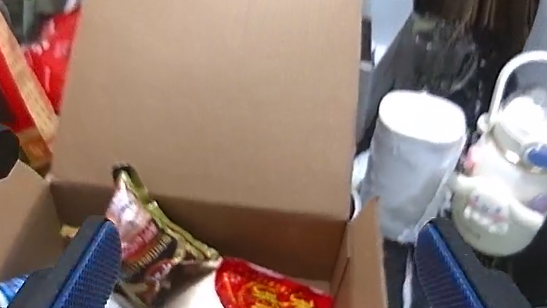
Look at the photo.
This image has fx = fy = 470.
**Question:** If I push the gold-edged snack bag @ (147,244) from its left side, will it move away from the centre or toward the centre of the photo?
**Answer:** Toward the centre.

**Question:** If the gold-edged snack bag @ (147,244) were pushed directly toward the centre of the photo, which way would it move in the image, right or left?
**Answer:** Right.

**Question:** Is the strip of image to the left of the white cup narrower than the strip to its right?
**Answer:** No.

